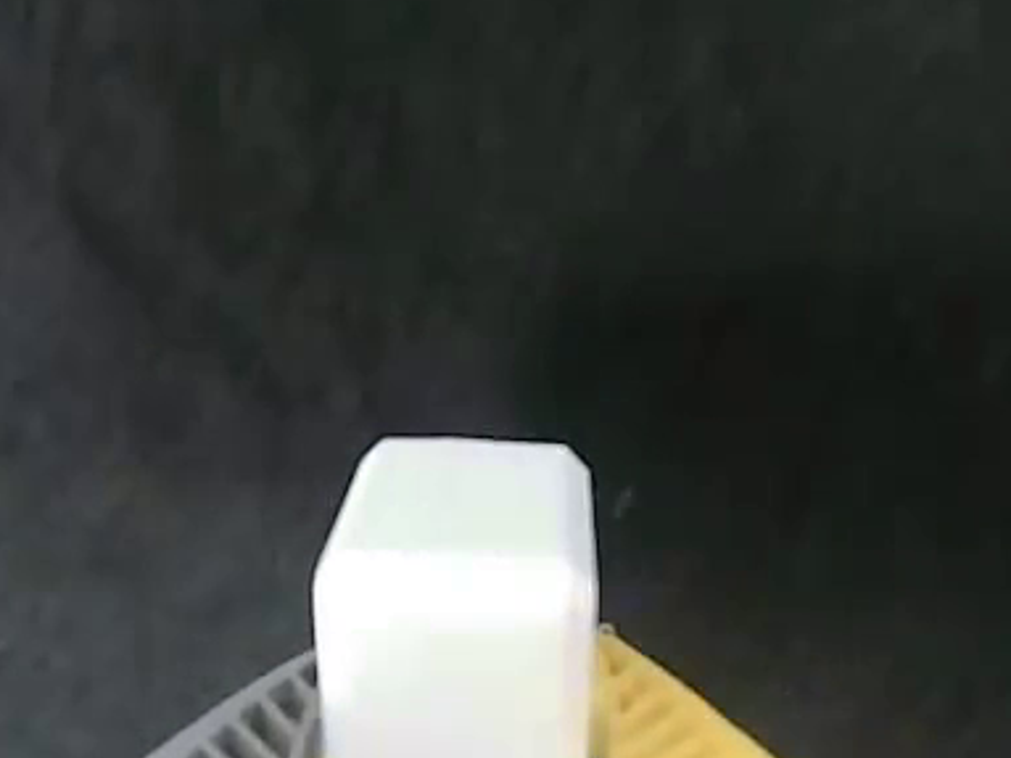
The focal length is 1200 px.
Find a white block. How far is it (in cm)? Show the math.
Location: (452, 748)
Opposite edges: (320, 743), (592, 743)
Size in pixels = 592 - 320 = 272 px
Actual size ≈ 2.4 cm
Depth = focal length × actual size / size in pixels = 1200 × 2.4 / 272 = 10.6 cm
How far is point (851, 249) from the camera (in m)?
0.123
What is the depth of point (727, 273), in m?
0.125
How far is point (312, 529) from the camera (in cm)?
13.9
